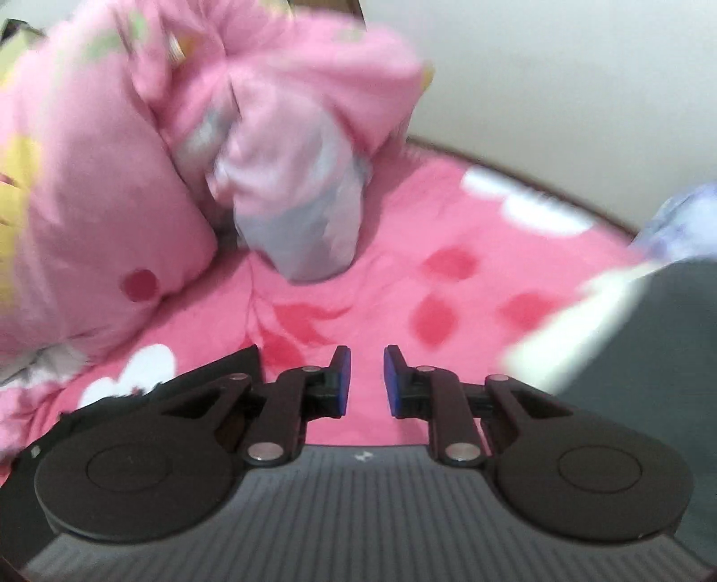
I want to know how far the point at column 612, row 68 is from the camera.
0.534 meters
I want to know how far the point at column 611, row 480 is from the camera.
0.041 meters
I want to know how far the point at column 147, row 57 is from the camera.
0.179 meters
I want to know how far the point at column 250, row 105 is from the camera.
0.215 meters
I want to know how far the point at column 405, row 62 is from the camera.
0.251 meters
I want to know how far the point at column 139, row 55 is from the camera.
0.175 meters
